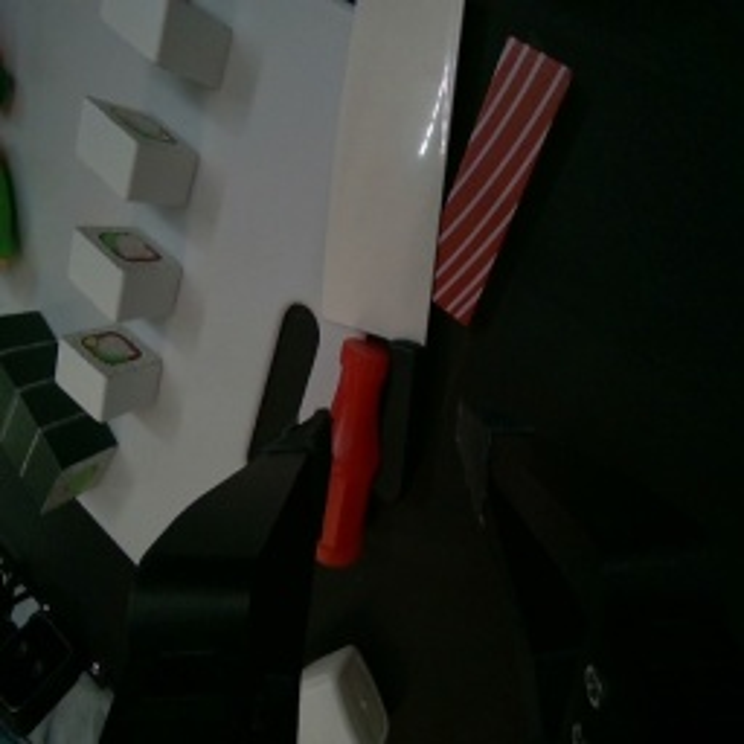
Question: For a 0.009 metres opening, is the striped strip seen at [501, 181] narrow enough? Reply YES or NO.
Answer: NO.

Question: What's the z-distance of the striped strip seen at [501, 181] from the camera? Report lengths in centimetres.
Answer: 16

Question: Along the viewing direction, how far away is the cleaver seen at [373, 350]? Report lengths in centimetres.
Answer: 19

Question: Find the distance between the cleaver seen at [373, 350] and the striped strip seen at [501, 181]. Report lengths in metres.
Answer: 0.07

